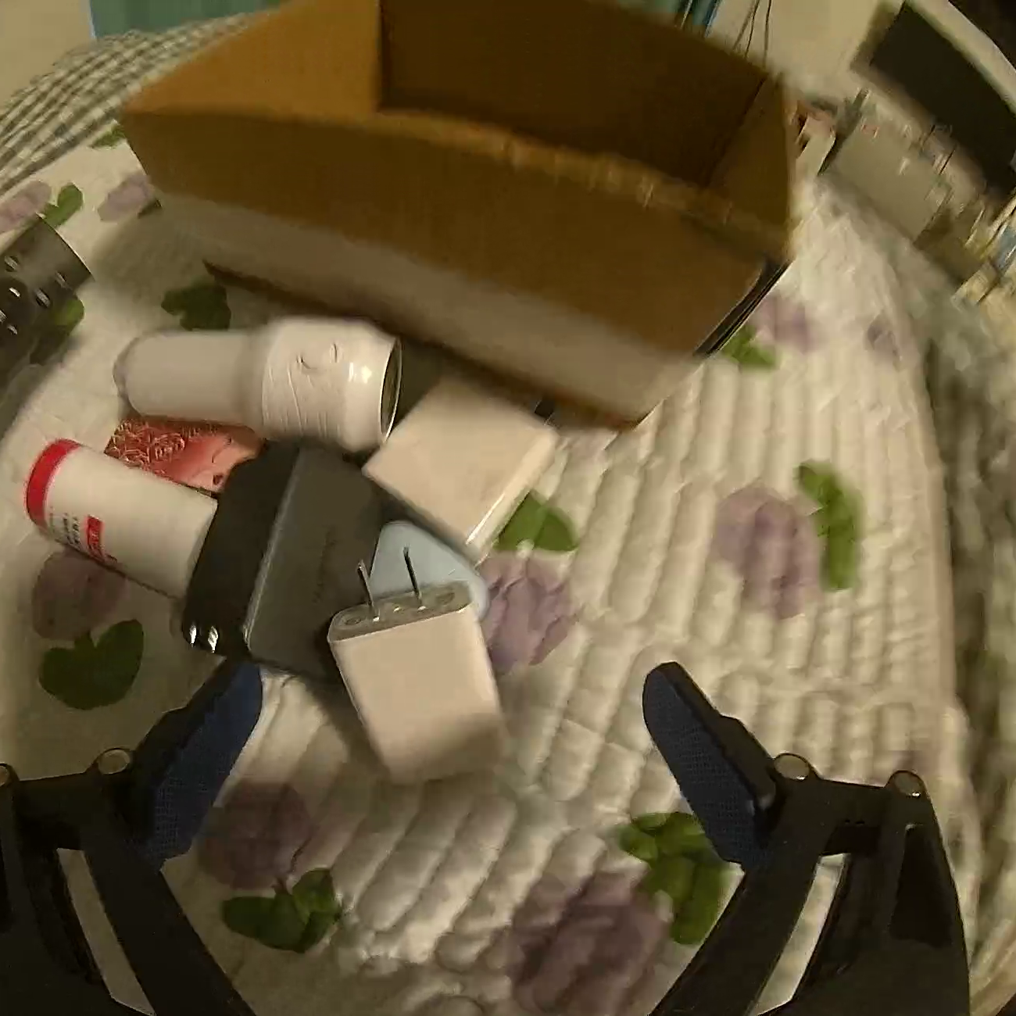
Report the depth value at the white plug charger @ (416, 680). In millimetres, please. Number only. 117
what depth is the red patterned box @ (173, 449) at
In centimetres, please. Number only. 15.7
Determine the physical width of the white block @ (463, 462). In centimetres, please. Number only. 4.8
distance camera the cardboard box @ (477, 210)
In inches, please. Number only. 3.7
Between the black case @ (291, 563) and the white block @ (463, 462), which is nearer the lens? black case
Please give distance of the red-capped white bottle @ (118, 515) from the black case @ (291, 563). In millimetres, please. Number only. 65
